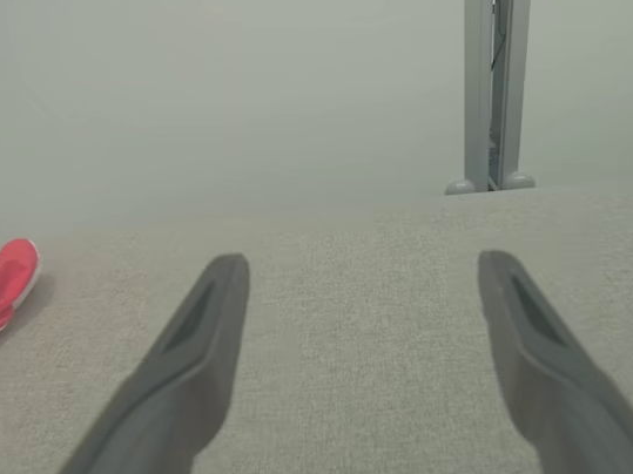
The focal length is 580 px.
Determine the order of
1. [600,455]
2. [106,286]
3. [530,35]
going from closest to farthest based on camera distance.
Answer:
1. [600,455]
2. [106,286]
3. [530,35]

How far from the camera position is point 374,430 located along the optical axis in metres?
0.243

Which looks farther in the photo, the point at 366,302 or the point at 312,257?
the point at 312,257

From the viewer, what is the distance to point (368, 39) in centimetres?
64.3

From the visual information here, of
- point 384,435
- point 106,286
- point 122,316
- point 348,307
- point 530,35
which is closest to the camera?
point 384,435

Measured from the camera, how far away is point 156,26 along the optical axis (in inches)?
25.71

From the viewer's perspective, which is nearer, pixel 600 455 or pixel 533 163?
pixel 600 455

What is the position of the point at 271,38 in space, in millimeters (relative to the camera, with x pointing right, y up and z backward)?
(-50, 223, -649)

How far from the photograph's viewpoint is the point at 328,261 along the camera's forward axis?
370 mm

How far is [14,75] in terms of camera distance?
696 millimetres

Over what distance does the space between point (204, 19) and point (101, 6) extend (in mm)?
112

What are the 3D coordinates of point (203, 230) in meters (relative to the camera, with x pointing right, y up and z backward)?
(-0.083, 0.004, -0.439)

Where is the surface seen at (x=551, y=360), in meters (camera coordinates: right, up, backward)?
(0.033, -0.017, -0.077)

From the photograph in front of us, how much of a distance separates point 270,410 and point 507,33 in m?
0.542

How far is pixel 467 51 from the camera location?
2.107 ft

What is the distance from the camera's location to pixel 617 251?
327mm

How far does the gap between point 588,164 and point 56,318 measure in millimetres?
632

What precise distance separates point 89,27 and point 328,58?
26.6cm

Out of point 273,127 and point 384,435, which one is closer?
point 384,435

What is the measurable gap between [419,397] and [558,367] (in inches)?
7.34

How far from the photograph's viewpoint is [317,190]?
2.450ft

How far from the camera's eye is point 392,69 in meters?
0.658
